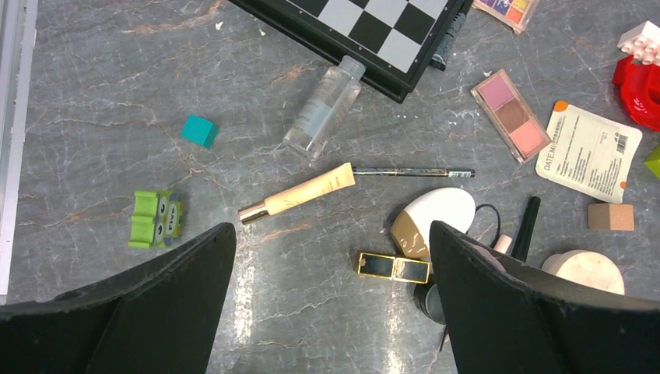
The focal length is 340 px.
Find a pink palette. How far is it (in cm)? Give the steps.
Location: (496, 93)
Edge pixels: (486, 79), (537, 154)
Apparent size = √((537 - 486)² + (154 - 79)²) = 91 px
Actual size ≈ 10.4 cm
Distance from the camera = focal length × actual size / apparent size = 340 × 10.4 / 91 = 38.9 cm
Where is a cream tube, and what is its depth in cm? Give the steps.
Location: (338, 179)
Edge pixels: (239, 215), (352, 173)
Apparent size = √((352 - 239)² + (215 - 173)²) = 121 px
Actual size ≈ 12.5 cm
Distance from the camera = focal length × actual size / apparent size = 340 × 12.5 / 121 = 35.1 cm
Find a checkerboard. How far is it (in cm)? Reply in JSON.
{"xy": [386, 31], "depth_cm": 34.9}
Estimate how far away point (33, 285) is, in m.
0.326
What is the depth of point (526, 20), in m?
0.407
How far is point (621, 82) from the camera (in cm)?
40.7
